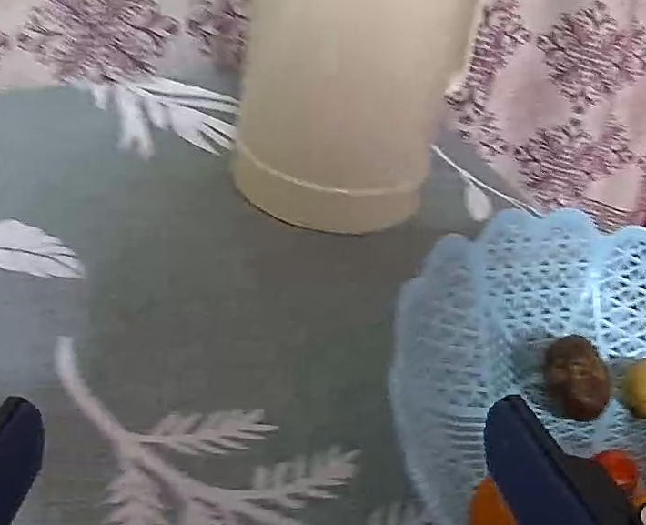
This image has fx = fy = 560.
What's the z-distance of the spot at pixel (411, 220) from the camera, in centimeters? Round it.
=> Somewhere near 34 cm.
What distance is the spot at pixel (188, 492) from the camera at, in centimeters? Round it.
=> 19 cm, roughly.
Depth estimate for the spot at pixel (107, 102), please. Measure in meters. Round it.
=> It's about 0.39 m away.
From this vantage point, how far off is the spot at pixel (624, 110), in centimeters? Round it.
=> About 76 cm from the camera.
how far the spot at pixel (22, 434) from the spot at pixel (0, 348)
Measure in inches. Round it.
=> Straight line: 6 in.
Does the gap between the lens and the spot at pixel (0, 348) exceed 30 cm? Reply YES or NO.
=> NO
